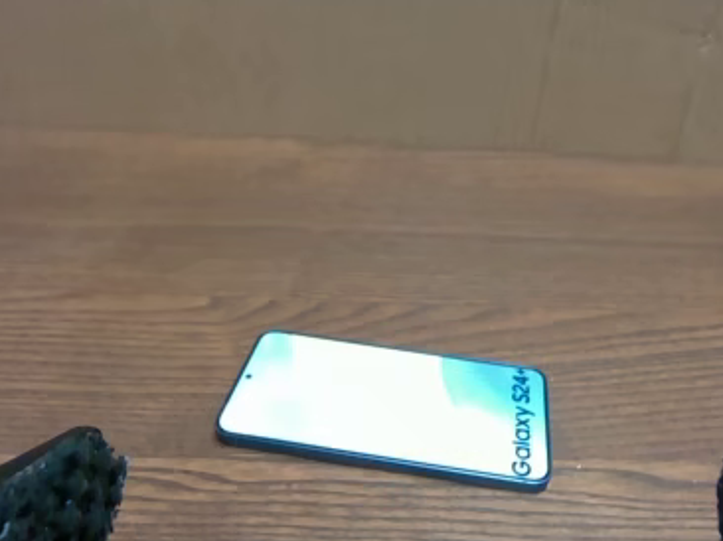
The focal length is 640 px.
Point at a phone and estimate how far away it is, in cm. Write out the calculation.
Pixel: (340, 401)
Opposite edges: (234, 386), (547, 431)
Size in the image = sqrt((547 - 234)**2 + (431 - 386)**2) = 316 px
Actual size ~ 15.7 cm
Depth = focal length * actual size / size in the image = 640 * 15.7 / 316 = 31.8 cm
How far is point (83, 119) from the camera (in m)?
0.60
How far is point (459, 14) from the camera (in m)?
0.57
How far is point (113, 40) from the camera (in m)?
0.56
